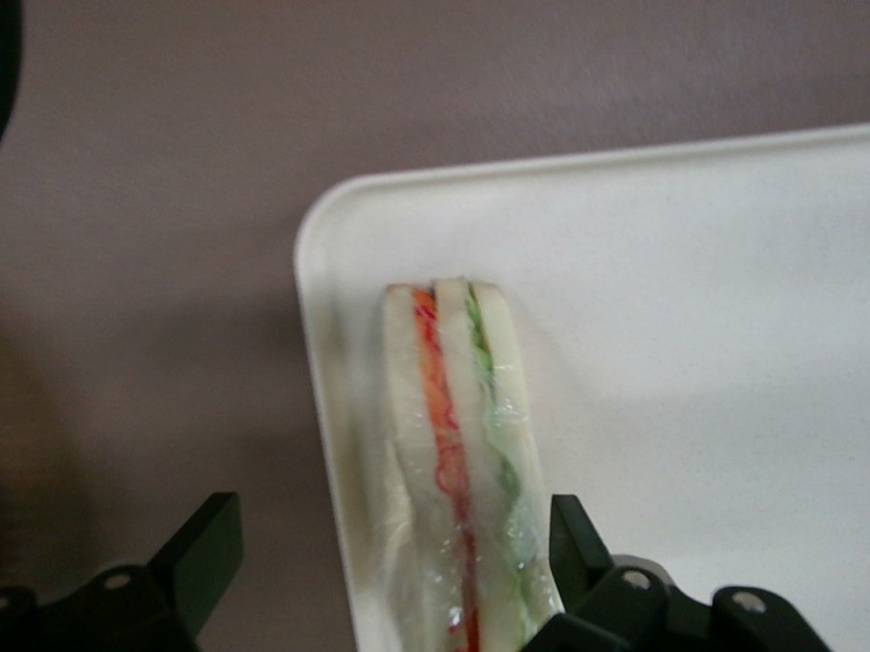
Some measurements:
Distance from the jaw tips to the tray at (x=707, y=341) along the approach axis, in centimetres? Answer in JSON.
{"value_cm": 5.9}

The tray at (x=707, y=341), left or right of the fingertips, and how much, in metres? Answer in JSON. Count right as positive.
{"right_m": 0.123}

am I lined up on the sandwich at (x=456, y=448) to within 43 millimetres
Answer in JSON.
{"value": true}

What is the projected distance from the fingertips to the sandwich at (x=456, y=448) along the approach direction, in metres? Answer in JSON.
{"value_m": 0.014}

